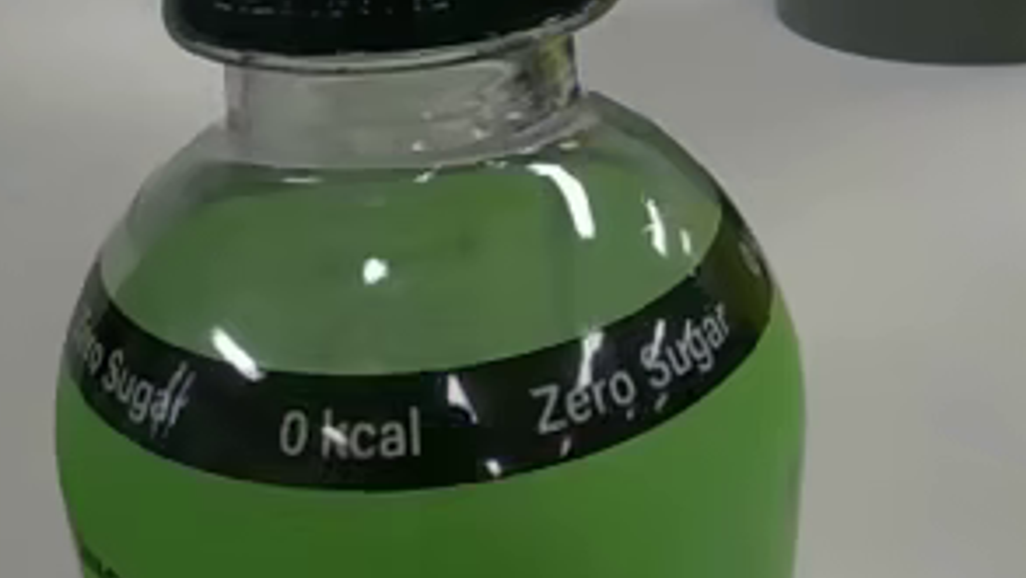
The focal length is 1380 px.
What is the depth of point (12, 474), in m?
0.379
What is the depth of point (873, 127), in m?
0.538
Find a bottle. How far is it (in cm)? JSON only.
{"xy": [435, 492], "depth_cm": 9.1}
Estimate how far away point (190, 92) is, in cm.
62.9
